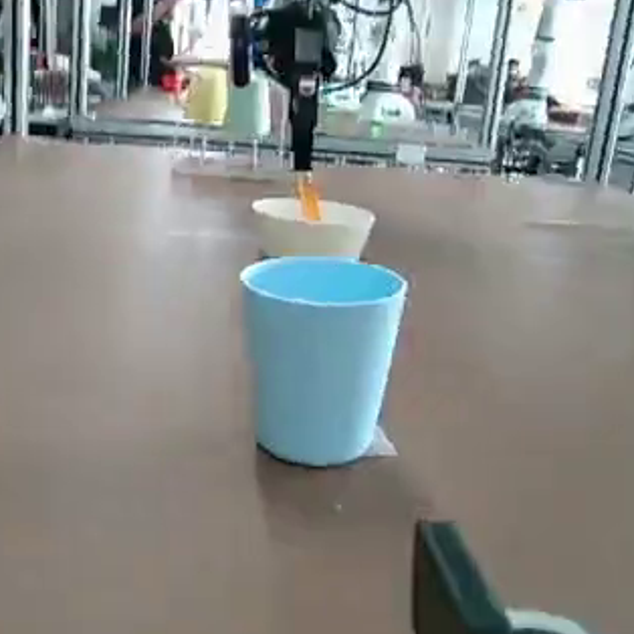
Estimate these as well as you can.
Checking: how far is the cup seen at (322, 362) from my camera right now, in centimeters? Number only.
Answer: 34.0
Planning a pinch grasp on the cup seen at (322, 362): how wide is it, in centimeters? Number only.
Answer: 6.5
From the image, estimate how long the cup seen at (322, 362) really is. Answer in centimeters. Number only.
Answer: 10.5
